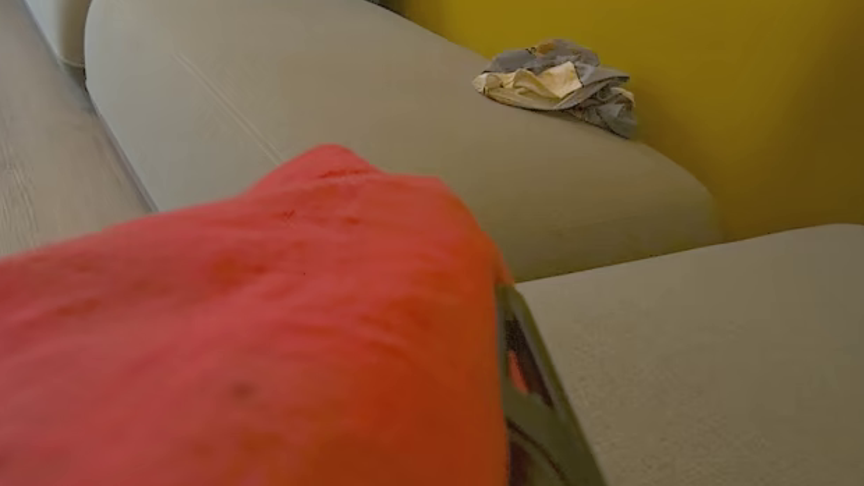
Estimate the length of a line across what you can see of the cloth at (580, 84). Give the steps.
True size ~ 18.3 cm
Edge pixels: (494, 60), (633, 99)
Size in the image = sqrt((633 - 494)**2 + (99 - 60)**2) = 144 px
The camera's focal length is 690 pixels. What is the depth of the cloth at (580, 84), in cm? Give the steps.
Depth = focal length * true size / size in the image = 690 * 18.3 / 144 = 87.7 cm
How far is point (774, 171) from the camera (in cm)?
83.7
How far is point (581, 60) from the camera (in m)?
0.902
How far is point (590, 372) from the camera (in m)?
0.426
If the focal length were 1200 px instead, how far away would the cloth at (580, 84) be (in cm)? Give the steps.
Depth = focal length * true size / size in the image = 1200 * 18.3 / 144 = 152.5 cm
